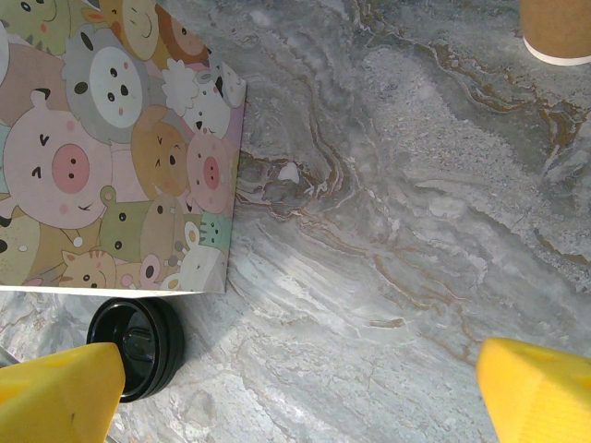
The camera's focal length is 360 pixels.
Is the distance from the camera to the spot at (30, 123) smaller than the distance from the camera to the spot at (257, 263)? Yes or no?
Yes
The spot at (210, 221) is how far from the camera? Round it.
Along the camera's viewing axis, the spot at (210, 221) is 31 cm out.
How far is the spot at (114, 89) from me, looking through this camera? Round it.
The distance from the camera to the spot at (114, 89) comes out to 21 cm.
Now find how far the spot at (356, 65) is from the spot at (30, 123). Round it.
Between the spot at (30, 123) and the spot at (356, 65), the distance is 24 cm.
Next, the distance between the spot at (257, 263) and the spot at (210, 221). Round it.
The real-world distance between the spot at (257, 263) and the spot at (210, 221) is approximately 5 cm.
